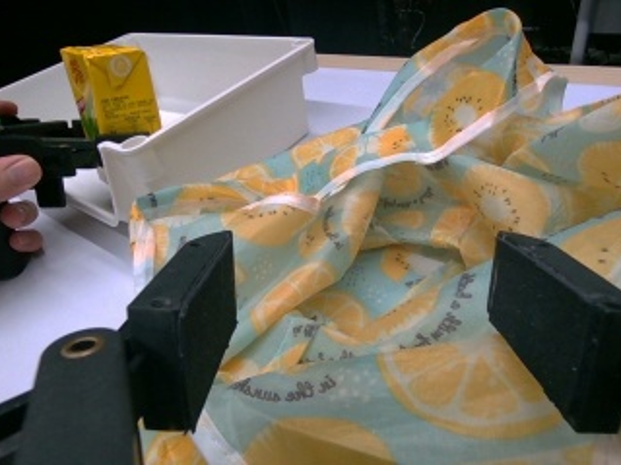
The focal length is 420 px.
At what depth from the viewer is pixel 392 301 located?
230 millimetres

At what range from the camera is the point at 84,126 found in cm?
33.3

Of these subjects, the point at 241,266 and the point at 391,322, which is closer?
the point at 391,322

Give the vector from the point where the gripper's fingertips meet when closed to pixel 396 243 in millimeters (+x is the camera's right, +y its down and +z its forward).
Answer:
(38, 0, 135)

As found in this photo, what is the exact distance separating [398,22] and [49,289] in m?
1.952

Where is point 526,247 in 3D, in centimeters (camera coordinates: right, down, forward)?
(4.5, 0.3, 8.6)

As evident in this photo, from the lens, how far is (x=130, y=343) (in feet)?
0.228

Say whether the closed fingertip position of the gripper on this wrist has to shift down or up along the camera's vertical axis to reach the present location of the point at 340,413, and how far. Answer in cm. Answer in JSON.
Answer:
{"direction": "down", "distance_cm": 3.9}

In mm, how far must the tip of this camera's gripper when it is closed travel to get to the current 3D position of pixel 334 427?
43

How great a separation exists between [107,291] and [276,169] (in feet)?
0.466

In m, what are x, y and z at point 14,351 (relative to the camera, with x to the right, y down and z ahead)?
(-0.183, 0.074, 0.266)

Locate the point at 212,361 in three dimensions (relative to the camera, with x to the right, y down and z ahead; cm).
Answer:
(-1.9, 2.5, 8.3)

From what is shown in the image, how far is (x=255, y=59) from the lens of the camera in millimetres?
403

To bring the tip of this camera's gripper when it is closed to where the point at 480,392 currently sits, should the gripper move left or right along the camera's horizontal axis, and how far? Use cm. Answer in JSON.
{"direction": "right", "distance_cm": 2.6}

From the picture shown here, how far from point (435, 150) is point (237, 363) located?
142 millimetres

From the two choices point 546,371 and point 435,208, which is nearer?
point 546,371

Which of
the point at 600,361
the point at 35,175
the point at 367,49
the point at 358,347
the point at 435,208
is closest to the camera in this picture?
the point at 600,361

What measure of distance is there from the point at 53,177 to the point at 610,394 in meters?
0.324

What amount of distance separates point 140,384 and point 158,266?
0.388 feet

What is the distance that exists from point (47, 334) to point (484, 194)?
27.3cm

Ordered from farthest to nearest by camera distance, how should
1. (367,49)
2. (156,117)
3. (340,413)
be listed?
(367,49) → (156,117) → (340,413)

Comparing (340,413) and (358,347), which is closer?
(340,413)

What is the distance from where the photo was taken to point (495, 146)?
0.206 meters

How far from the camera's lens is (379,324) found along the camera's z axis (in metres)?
0.152

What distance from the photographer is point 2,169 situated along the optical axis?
0.265m

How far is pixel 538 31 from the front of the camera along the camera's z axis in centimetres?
180.8

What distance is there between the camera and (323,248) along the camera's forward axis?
0.202 meters
